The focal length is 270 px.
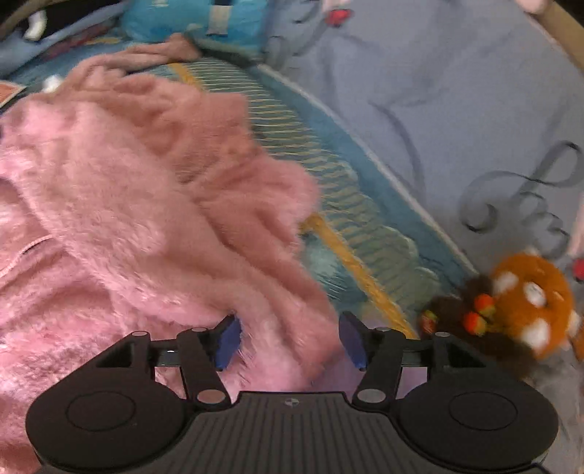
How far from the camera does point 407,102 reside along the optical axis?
370 mm

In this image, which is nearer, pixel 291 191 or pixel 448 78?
pixel 291 191

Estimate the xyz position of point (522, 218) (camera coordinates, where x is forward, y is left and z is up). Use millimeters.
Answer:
(325, -379, 61)

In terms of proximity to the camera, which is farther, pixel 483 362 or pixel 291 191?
pixel 291 191

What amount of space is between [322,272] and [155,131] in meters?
0.233

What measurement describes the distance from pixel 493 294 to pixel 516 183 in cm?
19.2

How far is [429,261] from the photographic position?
1.317 ft

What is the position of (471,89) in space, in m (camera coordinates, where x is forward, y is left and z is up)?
(0.303, -0.284, 0.263)

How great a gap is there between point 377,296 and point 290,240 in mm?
148

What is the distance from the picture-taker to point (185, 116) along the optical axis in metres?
0.255

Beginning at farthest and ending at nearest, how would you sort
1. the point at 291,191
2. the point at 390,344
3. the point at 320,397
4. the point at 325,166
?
the point at 325,166 → the point at 291,191 → the point at 390,344 → the point at 320,397

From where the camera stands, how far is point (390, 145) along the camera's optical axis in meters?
0.412

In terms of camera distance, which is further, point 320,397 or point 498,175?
point 498,175

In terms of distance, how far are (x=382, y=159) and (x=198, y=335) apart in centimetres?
43.1

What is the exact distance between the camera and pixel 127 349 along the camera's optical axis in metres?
0.072

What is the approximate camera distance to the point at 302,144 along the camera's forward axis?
0.385 meters

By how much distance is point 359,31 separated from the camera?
35.6cm

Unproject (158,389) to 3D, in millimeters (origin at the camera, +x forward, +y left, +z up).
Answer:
(55, 33, -33)

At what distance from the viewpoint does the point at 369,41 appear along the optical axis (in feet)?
1.169

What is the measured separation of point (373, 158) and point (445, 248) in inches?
7.55

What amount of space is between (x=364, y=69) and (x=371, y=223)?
0.912 ft

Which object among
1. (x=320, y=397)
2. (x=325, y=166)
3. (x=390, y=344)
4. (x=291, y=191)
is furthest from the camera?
(x=325, y=166)

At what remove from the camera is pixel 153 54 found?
0.335 meters
